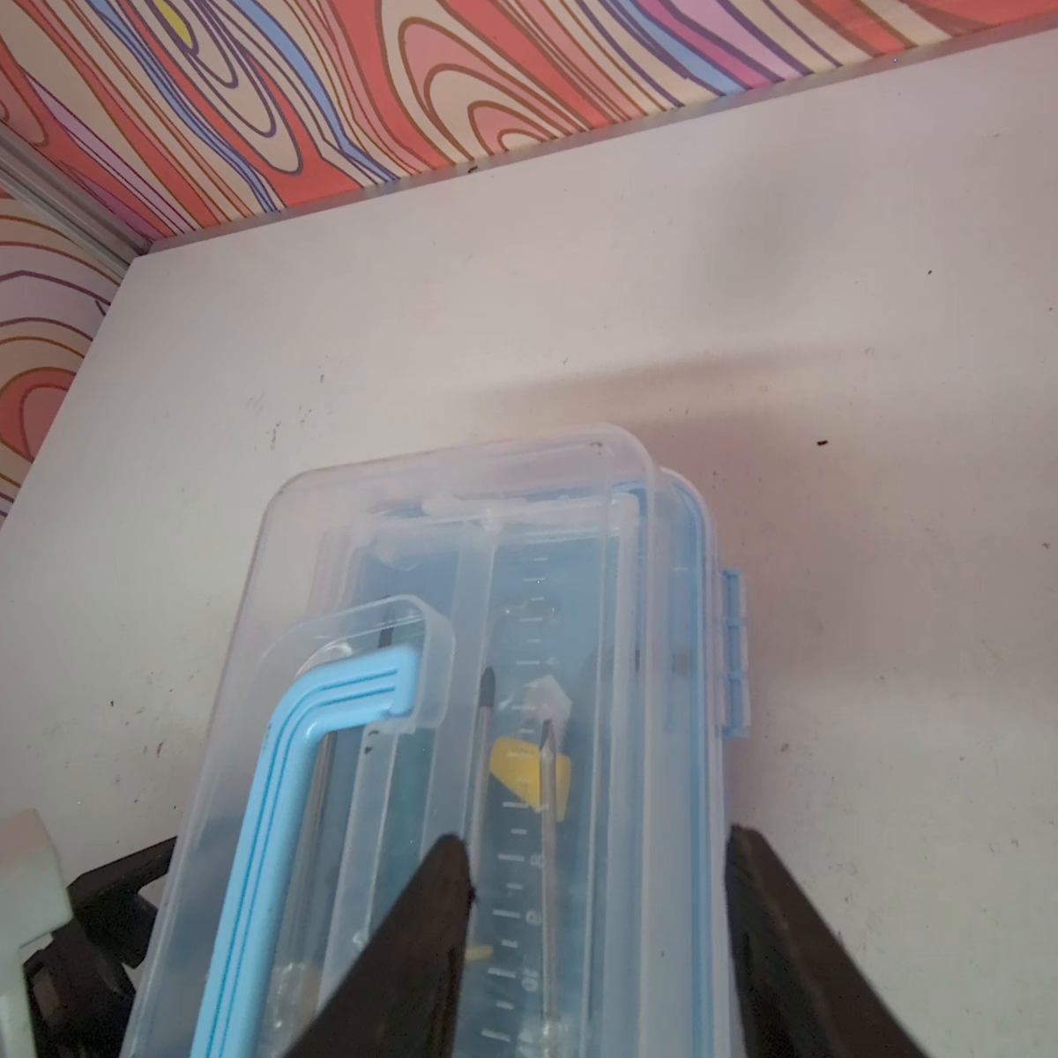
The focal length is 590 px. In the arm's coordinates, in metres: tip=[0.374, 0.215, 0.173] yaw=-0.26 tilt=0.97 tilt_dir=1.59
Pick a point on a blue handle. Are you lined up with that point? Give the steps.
Blue handle: at (353, 692)
Going straight down, the gripper lands at: (735, 843)
Error right in the image ≈ -0.086 m
Error up in the image ≈ 0.039 m
Image right, in the arm's axes = (cos(yaw), sin(yaw)) = (cos(-0.26), sin(-0.26)) = (0.966, -0.257)
Image up, in the arm's axes = (-sin(yaw), cos(yaw)) = (0.257, 0.966)
Move = error right × image right + error up × image up = -0.086 × (0.966, -0.257) + 0.039 × (0.257, 0.966) = (-0.073, 0.060) m
Goal = tip + move = (0.374, 0.215) + (-0.073, 0.060) = (0.301, 0.275) m
Length of the move = √((-0.073)² + 0.060²) = 0.094 m
Lined up (within 0.02 m)? 0.094 ≥ 0.02, so no
